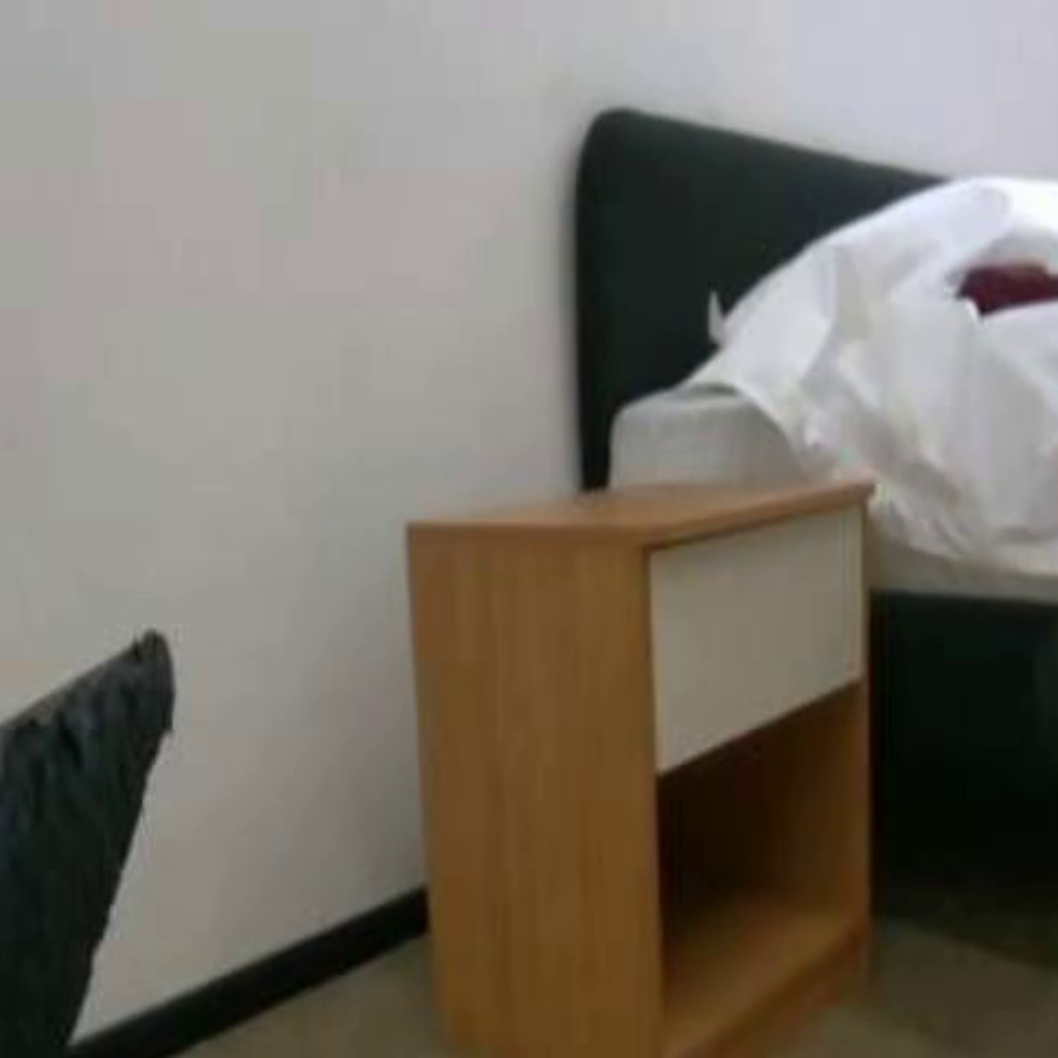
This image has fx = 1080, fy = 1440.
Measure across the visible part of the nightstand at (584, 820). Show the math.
True size ≈ 49.2 cm
Edge pixels: (425, 823), (865, 817)
Size in pixels = √((865 - 425)² + (823 - 817)²) = 440 px
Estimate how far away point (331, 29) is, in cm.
126.6
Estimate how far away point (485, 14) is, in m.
1.419
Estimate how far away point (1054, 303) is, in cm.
118.3
